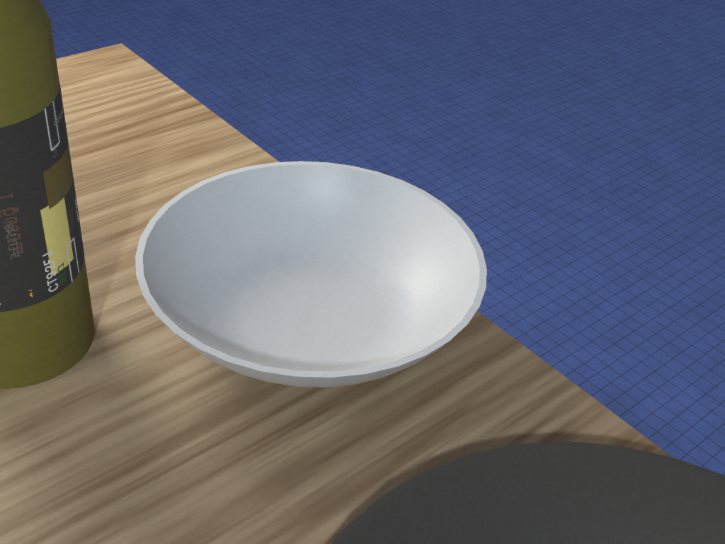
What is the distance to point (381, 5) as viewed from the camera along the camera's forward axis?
2.77m

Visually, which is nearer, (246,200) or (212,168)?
(246,200)

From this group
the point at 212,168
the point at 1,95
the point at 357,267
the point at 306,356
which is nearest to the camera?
the point at 1,95

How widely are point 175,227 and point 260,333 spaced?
0.06 m

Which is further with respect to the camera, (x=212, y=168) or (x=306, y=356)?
(x=212, y=168)

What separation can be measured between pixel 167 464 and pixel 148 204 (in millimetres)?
171

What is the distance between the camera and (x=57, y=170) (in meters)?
0.32

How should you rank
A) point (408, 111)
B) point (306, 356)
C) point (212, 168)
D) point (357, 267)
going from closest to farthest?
1. point (306, 356)
2. point (357, 267)
3. point (212, 168)
4. point (408, 111)

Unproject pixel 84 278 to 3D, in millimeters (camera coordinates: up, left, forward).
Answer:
(-3, 112, 362)

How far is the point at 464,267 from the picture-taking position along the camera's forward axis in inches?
15.56

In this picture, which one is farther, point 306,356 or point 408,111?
point 408,111

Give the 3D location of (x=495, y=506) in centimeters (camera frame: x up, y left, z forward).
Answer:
(-8.1, -4.6, 31.2)

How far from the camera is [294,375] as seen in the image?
1.065ft

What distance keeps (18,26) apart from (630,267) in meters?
1.65

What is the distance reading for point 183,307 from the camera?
37.9 centimetres

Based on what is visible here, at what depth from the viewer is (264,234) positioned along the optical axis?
43.1 centimetres

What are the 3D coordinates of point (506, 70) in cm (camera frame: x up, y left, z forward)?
(55.3, -39.5, 247.3)

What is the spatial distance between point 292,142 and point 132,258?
168.1cm

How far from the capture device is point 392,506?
30.1 centimetres

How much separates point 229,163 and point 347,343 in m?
0.16

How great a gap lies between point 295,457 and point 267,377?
0.04 m

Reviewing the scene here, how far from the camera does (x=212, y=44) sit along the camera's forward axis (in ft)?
8.06

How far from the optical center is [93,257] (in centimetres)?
42.5
